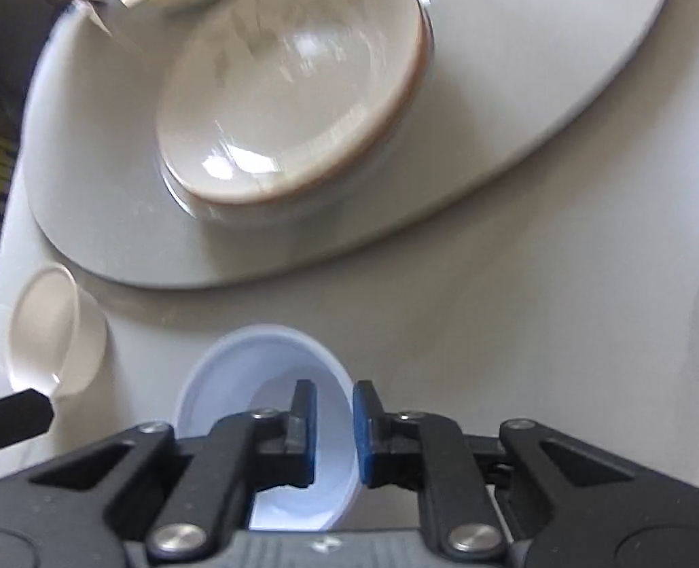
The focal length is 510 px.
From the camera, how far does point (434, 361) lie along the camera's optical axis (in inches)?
10.66

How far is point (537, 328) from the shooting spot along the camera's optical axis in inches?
9.91

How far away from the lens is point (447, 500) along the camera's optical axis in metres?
0.066

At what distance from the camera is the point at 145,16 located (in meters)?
0.485

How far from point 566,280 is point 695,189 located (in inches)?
3.73

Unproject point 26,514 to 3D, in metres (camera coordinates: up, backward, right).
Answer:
(-0.032, -0.053, -0.043)

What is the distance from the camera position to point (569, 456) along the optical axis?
0.262ft

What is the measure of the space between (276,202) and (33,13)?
5.147ft

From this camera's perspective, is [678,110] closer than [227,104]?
Yes

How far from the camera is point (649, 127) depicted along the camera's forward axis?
24.8 centimetres

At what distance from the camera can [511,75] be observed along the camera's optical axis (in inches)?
10.73

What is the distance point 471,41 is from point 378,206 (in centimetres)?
12.7

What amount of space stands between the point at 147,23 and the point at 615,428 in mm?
570

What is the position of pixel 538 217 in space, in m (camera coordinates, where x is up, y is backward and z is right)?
(0.036, -0.266, 0.105)

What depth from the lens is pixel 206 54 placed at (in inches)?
13.00

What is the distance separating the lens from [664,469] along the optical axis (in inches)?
8.06

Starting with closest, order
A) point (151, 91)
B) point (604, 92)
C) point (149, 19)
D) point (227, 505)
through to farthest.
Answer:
point (227, 505)
point (604, 92)
point (151, 91)
point (149, 19)

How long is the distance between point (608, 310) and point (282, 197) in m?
0.178

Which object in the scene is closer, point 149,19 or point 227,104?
point 227,104

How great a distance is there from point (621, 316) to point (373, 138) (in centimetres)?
15.7

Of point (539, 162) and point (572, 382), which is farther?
point (539, 162)

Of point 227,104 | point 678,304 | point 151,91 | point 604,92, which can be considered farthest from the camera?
point 151,91

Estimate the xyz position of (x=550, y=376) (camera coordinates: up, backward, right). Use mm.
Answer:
(-48, -243, 104)
